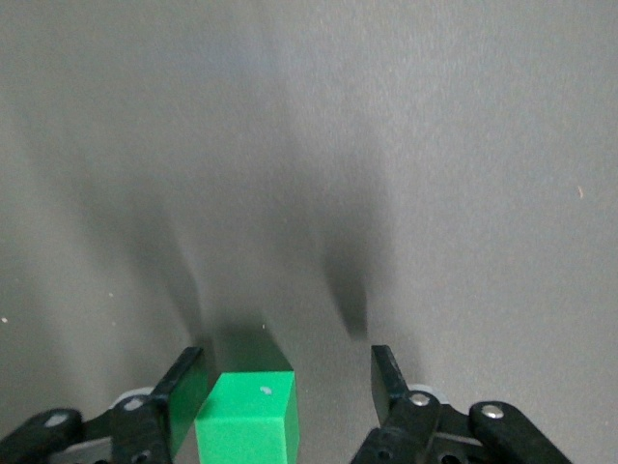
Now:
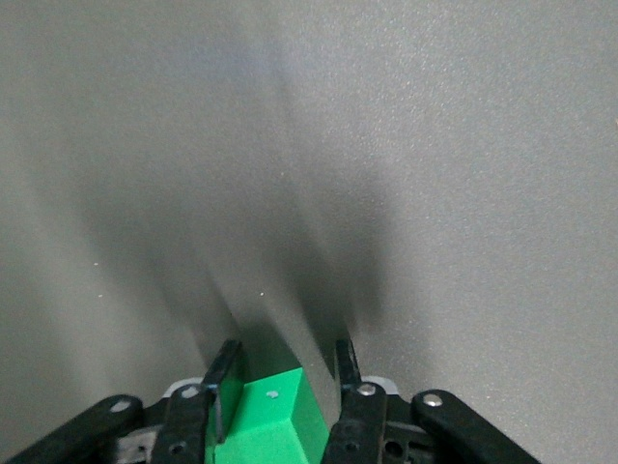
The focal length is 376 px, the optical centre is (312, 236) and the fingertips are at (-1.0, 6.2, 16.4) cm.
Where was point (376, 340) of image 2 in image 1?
[364, 339]
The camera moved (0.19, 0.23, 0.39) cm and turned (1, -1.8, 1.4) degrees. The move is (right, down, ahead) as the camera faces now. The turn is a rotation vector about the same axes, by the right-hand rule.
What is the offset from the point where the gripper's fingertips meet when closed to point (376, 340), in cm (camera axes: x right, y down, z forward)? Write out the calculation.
In image 1: (364, 339)
Lens distortion: small
With the camera's turn undone = (364, 339) rotated by (-1, 1.8, -1.4) degrees = (379, 345)
Shift in y = 345 - 340 = 5 px, too small to triangulate
Estimated depth ≈ 15.3 cm
Right of the camera = (x - centre x) * depth / focal length = (376 - 312) * 15.3 / 376 = 2.6 cm
Down from the camera = (y - centre y) * depth / focal length = (340 - 236) * 15.3 / 376 = 4.2 cm
From the fingertips = (right, down, depth) - fingertips = (2.6, 4.2, 15.3) - (-1.0, 6.2, 16.4) = (3.6, -2.0, -1.1) cm
Between the fingers? no
